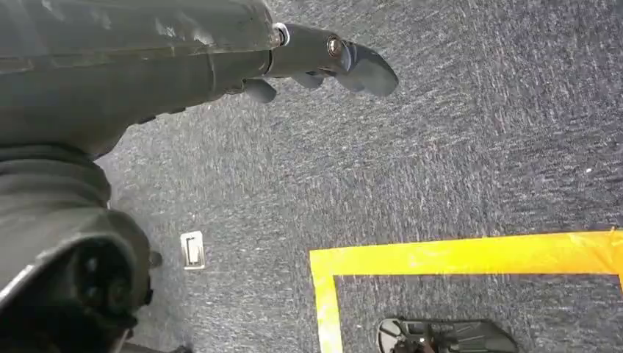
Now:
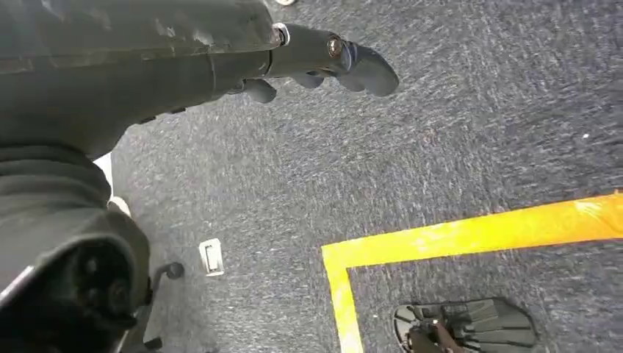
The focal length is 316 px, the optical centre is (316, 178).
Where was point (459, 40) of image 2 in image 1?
[471, 58]
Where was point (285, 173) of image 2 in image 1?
[277, 172]
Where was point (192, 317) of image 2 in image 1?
[167, 309]
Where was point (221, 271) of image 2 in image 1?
[202, 265]
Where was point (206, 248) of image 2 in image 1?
[188, 240]
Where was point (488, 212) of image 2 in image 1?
[484, 235]
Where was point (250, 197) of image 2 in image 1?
[239, 193]
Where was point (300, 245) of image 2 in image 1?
[287, 248]
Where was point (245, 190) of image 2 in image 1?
[234, 185]
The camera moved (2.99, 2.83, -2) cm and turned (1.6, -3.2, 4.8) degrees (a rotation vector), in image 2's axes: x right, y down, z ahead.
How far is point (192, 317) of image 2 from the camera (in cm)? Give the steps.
Match in image 1: (167, 309)
Lens distortion: small
Corrected for the turn = (167, 309) rotated by (-1.6, 3.2, -4.8) degrees = (198, 327)
Shift in y = 327 - 317 = 10 px
Pixels from centre = 327 - 178 = 149 px
Depth = (focal length * move down - pixels from centre * move ahead) / shift = (316 * 2.83 - 149 * (-2)) / 10 = (894.28 - (-298)) / 10 = 1192.28 / 10 = 119.2 cm
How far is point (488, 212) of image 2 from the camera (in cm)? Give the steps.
Match in image 1: (484, 235)
Lens distortion: small
Corrected for the turn = (484, 235) rotated by (-1.6, 3.2, -4.8) degrees = (513, 231)
Shift in x = 513 - 488 = 25 px
Pixels from centre = 513 - 316 = 197 px
Depth = (focal length * move right - pixels from centre * move ahead) / shift = (316 * 2.99 - 197 * (-2)) / 25 = (944.84 - (-394)) / 25 = 1338.84 / 25 = 53.6 cm
